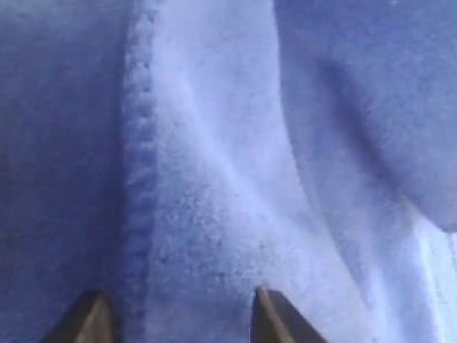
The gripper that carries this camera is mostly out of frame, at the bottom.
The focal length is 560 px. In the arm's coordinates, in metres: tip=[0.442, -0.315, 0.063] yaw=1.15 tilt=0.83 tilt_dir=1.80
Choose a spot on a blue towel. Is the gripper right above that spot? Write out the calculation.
Blue towel: at (301, 117)
Going straight down, the gripper lands at: (175, 329)
Error right in the image ≈ 0.072 m
Error up in the image ≈ 0.061 m
Image right, in the arm's axes = (cos(yaw), sin(yaw)) = (cos(1.15), sin(1.15)) = (0.408, 0.913)
Image up, in the arm's axes = (-sin(yaw), cos(yaw)) = (-0.913, 0.408)
Move = error right · image right + error up · image up = 0.072 · (0.408, 0.913) + 0.061 · (-0.913, 0.408) = (-0.026, 0.091) m
Target = tip + move = (0.442, -0.315) + (-0.026, 0.091) = (0.416, -0.224) m
Length of the move = √((-0.026)² + 0.091²) = 0.095 m
Lined up (within 0.02 m)? 0.095 ≥ 0.02, so no
